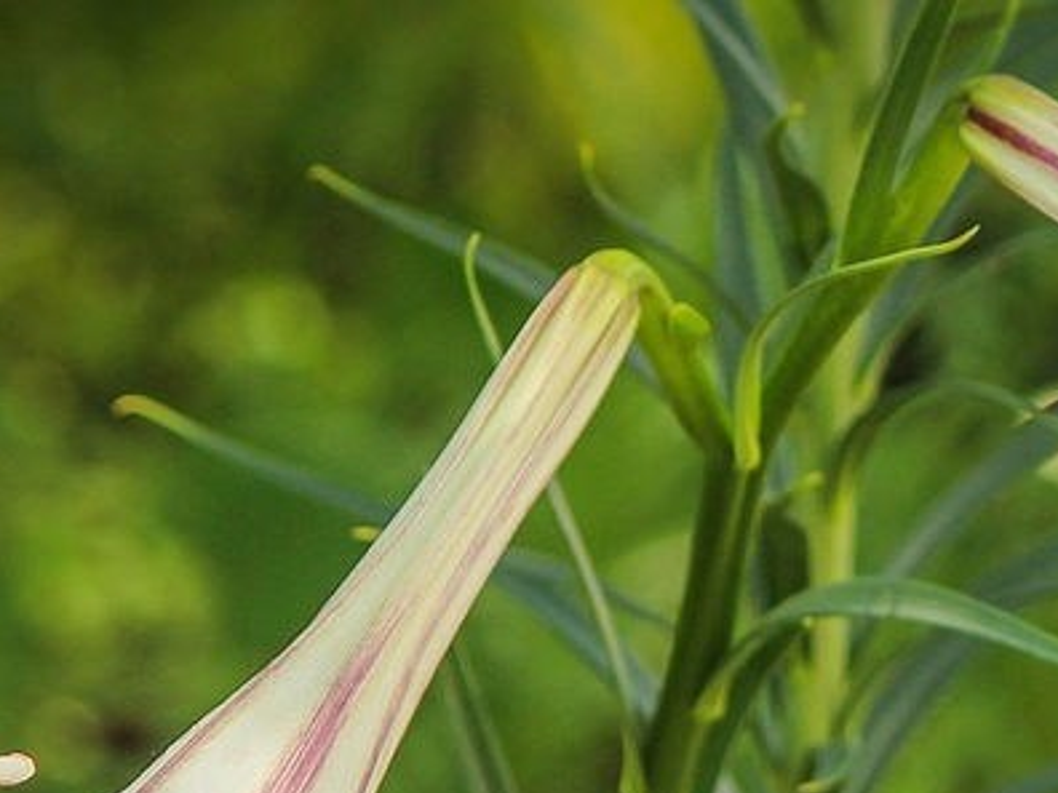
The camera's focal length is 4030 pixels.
How far from the camera would you say the narrow green leaf at <367, 508> is? A rough figure will do. Tell me briefly. That's 62 cm.
